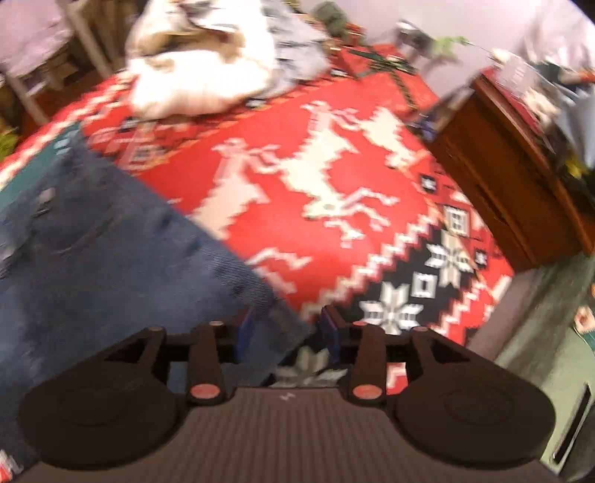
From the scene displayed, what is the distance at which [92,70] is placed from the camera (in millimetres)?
898

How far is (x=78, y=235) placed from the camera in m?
0.21

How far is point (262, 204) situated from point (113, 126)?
214 mm

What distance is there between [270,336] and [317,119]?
0.22 m

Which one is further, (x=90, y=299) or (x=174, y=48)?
(x=174, y=48)

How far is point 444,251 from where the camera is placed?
24.7cm

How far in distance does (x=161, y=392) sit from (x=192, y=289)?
16.1cm

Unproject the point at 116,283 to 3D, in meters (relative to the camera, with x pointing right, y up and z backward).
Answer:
(-0.144, -0.032, -0.201)

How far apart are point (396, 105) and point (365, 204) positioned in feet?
1.99

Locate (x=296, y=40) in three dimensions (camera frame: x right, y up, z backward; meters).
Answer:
(0.013, 0.262, -0.283)

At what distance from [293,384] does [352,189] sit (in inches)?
7.24

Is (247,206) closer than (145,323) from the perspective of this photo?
No

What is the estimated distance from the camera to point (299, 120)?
27.6cm

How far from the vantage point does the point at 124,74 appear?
11.34 inches

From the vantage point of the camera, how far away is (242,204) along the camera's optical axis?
0.24m

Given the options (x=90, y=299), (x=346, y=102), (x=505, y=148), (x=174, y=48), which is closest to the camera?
(x=90, y=299)

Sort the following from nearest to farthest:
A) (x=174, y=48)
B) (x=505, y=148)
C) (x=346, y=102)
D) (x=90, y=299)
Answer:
1. (x=90, y=299)
2. (x=174, y=48)
3. (x=346, y=102)
4. (x=505, y=148)

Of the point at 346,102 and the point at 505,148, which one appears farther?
the point at 505,148

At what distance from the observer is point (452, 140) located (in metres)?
0.57

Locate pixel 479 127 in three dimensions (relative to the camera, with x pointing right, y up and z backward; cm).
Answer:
(44.4, 27.1, -47.8)

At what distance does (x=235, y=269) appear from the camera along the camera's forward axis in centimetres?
21.5

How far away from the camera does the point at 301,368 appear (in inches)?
8.22

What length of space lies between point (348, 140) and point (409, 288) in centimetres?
16.2
